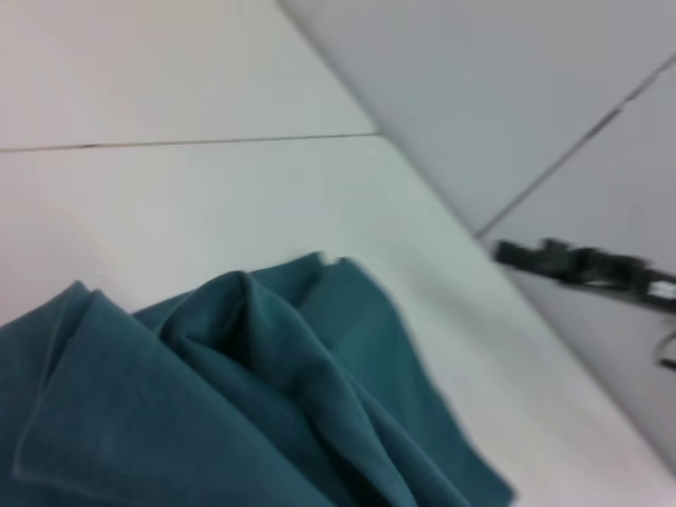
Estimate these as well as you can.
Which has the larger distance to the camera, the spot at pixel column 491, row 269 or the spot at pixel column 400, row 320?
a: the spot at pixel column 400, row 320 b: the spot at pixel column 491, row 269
b

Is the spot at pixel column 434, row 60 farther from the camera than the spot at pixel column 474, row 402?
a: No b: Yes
b

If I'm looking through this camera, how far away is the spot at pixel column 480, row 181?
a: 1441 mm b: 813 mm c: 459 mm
b

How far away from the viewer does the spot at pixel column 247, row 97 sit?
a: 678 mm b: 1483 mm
a

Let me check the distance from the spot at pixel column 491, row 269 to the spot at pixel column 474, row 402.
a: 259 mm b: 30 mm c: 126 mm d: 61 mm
a

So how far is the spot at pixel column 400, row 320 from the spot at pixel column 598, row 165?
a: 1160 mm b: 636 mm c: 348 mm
c

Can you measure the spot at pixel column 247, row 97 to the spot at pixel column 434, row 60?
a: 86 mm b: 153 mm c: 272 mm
c

